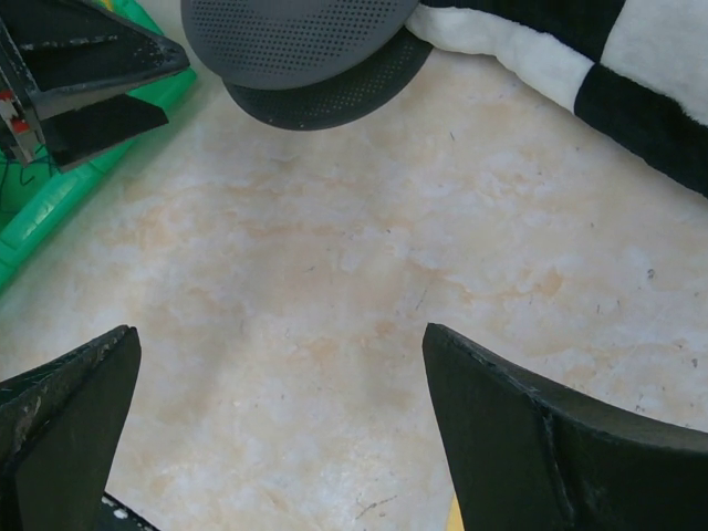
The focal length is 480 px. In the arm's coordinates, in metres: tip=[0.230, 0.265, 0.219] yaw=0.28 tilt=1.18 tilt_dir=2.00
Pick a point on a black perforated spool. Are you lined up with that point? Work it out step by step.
Black perforated spool: at (274, 44)
Spot straight below the gripper: (383, 375)
Error right in the picture: about -0.052 m
Error up in the picture: about 0.226 m
Picture right, in the arm's axes = (cos(yaw), sin(yaw)) = (cos(0.28), sin(0.28)) = (0.961, 0.276)
Picture up, in the arm's axes = (-sin(yaw), cos(yaw)) = (-0.276, 0.961)
Move = error right * picture right + error up * picture up = -0.052 * (0.961, 0.276) + 0.226 * (-0.276, 0.961) = (-0.112, 0.203) m
Goal = tip + move = (0.230, 0.265) + (-0.112, 0.203) = (0.118, 0.468) m
Distance to move = sqrt((-0.112)^2 + 0.203^2) = 0.232 m
Lined up (within 0.02 m)? 0.232 >= 0.02, so no
